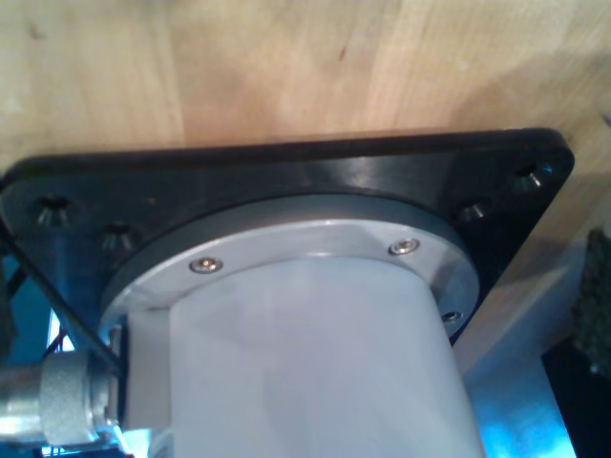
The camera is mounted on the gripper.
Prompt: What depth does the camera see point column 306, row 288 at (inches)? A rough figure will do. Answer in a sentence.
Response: Looking through the camera, point column 306, row 288 is about 6 in away.

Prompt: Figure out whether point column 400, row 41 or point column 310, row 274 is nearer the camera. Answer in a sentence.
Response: Of point column 310, row 274 and point column 400, row 41, the one in front from the camera's view is point column 400, row 41.

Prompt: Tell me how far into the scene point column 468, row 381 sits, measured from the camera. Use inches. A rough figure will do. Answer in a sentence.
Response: In camera coordinates, point column 468, row 381 has a depth of 12 in.

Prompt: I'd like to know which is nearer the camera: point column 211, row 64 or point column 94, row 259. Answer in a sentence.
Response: Comparing how far point column 211, row 64 and point column 94, row 259 are from the camera, the nearer is point column 211, row 64.

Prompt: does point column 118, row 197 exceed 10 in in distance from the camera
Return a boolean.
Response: False

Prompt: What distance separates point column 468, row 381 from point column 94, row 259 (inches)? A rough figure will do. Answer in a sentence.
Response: Point column 468, row 381 and point column 94, row 259 sit about 8 in from each other.

